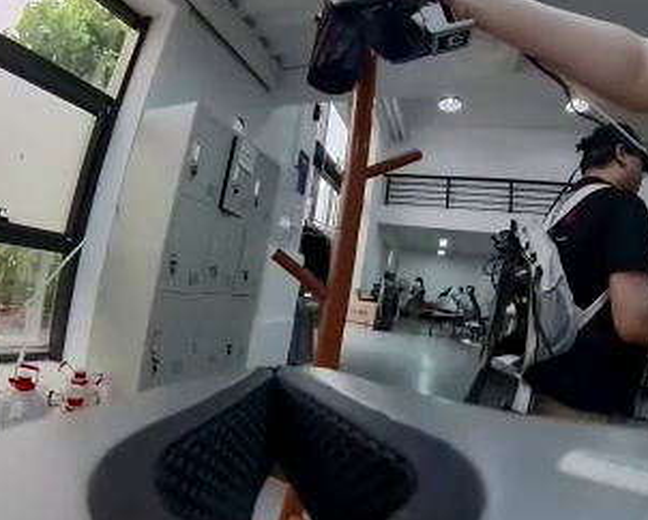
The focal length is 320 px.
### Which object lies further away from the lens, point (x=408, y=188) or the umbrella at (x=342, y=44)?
Point (x=408, y=188).

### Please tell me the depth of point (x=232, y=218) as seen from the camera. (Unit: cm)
173.5 cm.

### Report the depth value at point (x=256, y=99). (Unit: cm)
252.2 cm.

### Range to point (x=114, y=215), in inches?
56.3 in.

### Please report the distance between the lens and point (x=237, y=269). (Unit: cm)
185.4 cm.

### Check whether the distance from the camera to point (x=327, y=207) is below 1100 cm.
Yes.

